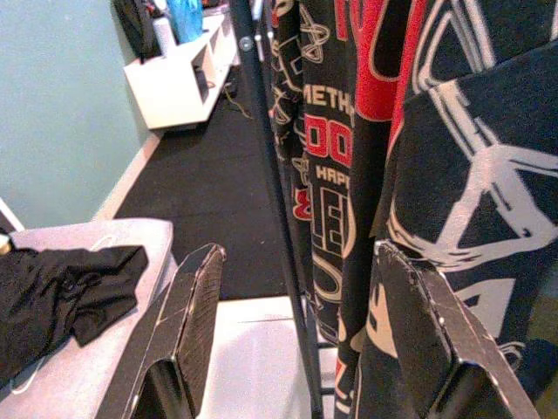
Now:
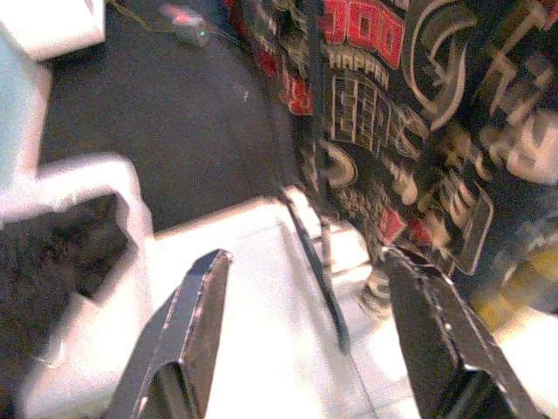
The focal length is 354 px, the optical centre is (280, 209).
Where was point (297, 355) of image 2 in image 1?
out of view
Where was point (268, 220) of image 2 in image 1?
[287, 311]
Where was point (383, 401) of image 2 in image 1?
out of view
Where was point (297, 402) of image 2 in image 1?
out of view
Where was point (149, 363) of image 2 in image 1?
on the gripper
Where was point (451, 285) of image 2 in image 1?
on the gripper
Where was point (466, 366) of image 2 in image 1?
on the gripper
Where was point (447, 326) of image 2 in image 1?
on the gripper
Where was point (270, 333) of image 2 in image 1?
out of view
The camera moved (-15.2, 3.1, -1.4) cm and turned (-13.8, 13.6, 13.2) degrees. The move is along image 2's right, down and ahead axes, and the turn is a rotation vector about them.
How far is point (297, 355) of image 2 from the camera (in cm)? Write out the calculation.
Match in image 1: out of view, so can't triangulate
Depth ≈ 85.0 cm
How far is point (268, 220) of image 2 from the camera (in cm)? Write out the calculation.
Match in image 1: (287, 311)
Lens distortion: small
With the camera's turn undone = (287, 311) rotated by (13.8, -13.6, -13.2) degrees = (217, 230)
Disparity in x = 217 - 268 = -51 px
Pixels from centre = 217 - 280 = -63 px
Depth = (focal length × move right - pixels from centre × move ahead) / disparity = (354 × (-15.2) - (-63) × (-1.4)) / (-51) = (-5380.8 - 88.2) / (-51) = -5469 / (-51) = 107.2 cm
